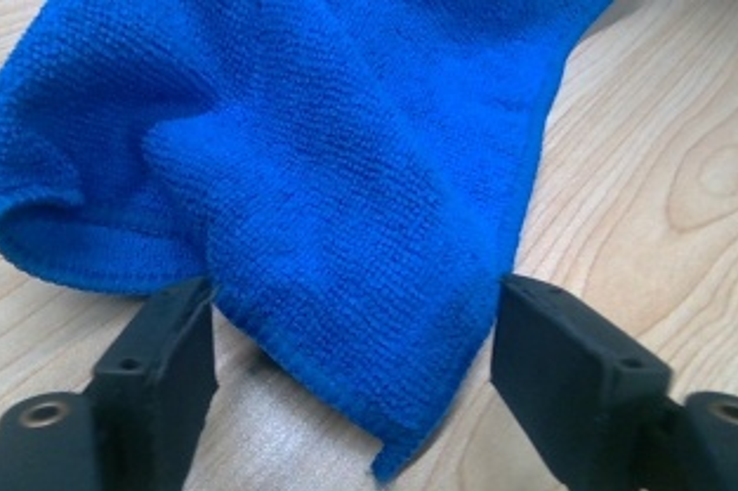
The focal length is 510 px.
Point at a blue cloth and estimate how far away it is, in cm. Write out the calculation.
Location: (357, 201)
Opposite edges: (6, 64), (514, 248)
Size in the image = √((514 - 6)² + (248 - 64)²) = 540 px
Actual size ≈ 10.6 cm
Depth = focal length × actual size / size in the image = 510 × 10.6 / 540 = 10.0 cm
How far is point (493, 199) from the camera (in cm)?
13.3
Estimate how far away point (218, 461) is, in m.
0.110
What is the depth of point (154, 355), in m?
0.071
